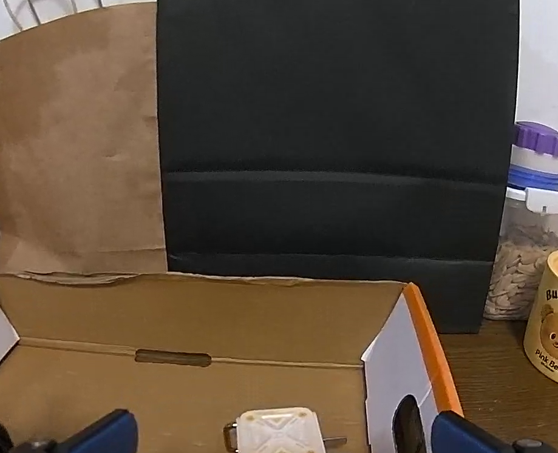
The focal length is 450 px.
Comparing how far pixel [500, 193] and pixel [68, 104] are from the camera, the farther is pixel [68, 104].
In camera coordinates, pixel [42, 447] has a depth of 8.1 cm.
In this photo, of pixel [482, 54] and pixel [381, 256], the more distant one is pixel [381, 256].
As the crow flies, pixel [482, 54] to pixel [500, 193] is 10.2 cm.
The camera is separated from pixel [124, 6] by 33.3 cm.
A straight line from pixel [124, 6] to pixel [42, 447] would be 35.4 cm long.
